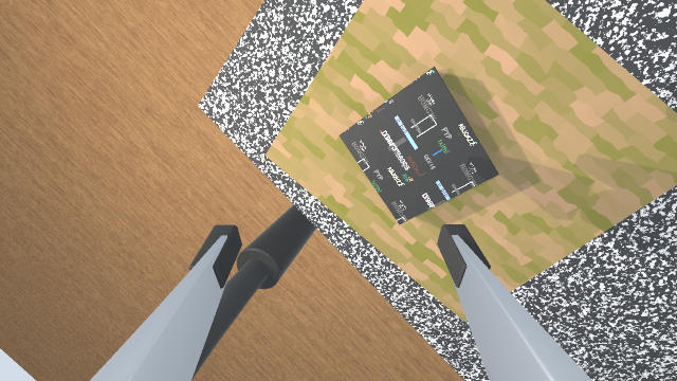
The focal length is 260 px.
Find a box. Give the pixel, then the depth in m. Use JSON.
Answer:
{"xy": [419, 148], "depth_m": 0.323}

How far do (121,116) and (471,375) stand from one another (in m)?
1.855

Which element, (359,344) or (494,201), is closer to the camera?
(494,201)

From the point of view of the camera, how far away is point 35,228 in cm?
194.4

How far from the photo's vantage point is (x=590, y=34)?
29.2 cm

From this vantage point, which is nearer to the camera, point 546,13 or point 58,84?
point 546,13

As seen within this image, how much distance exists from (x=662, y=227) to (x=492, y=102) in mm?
265

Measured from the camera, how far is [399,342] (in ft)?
4.735

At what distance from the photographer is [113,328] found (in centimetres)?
211.1

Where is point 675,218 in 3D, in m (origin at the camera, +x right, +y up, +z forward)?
(0.416, -0.035, 0.327)

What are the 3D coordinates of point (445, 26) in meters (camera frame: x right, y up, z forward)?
(0.131, 0.199, 0.321)

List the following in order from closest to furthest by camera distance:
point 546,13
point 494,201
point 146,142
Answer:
point 546,13
point 494,201
point 146,142

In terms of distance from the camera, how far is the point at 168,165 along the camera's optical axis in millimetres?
1453

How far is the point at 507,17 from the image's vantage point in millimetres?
304

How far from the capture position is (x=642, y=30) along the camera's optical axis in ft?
0.922

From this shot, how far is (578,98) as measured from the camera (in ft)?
1.023

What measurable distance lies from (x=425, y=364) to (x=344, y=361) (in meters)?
0.472

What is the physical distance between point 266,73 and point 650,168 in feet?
1.672
